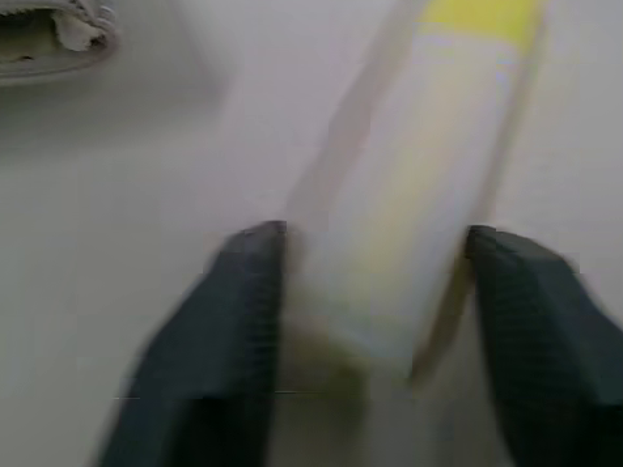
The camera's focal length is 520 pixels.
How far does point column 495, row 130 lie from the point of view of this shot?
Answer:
11.2 cm
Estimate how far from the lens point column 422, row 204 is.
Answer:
9.6 cm
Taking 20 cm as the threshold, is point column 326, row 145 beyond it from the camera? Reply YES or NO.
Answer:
NO
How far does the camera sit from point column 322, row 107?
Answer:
13.2 cm
